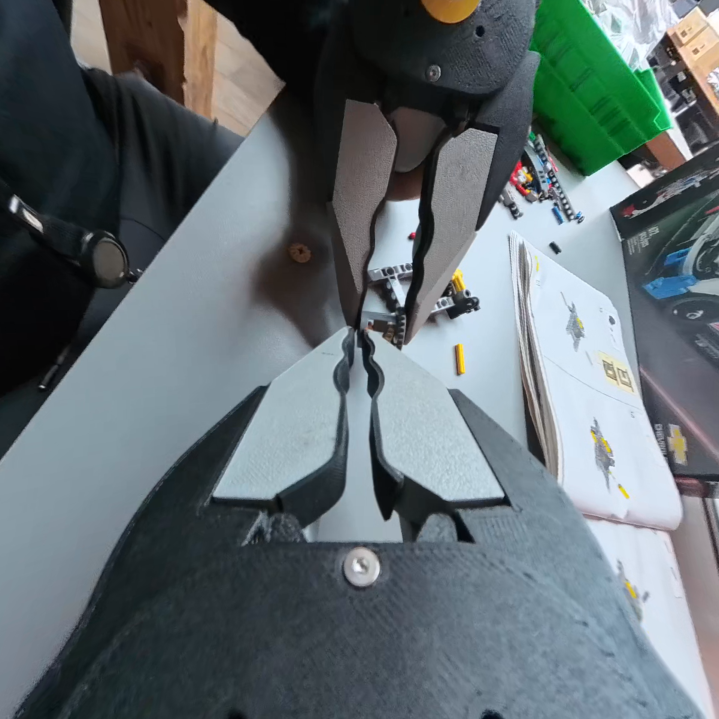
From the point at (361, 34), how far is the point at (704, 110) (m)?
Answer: That's roughly 3.550 metres.
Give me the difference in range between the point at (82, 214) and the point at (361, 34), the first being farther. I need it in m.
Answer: Around 0.060 metres, I think.
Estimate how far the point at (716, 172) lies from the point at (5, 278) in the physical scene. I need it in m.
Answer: Straight line: 0.729 metres.
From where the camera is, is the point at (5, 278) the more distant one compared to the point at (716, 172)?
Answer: No.
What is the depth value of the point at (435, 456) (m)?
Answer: 0.074 metres, roughly.
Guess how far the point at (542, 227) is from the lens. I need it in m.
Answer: The camera is 0.365 metres from the point at (542, 227).
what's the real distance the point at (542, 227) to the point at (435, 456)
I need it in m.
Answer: About 0.399 metres.
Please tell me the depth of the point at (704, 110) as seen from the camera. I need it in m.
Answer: Looks like 2.127 metres.
